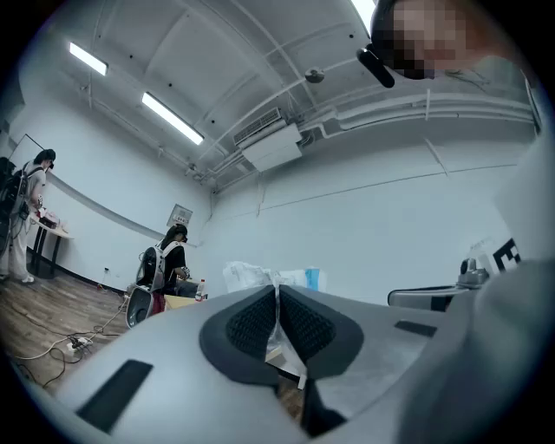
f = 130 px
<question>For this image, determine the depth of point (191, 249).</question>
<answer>approx. 2.86 metres</answer>
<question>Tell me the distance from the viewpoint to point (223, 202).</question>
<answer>approx. 3.20 metres</answer>
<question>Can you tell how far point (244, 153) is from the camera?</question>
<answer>approx. 2.01 metres</answer>
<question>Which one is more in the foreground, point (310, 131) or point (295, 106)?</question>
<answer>point (295, 106)</answer>
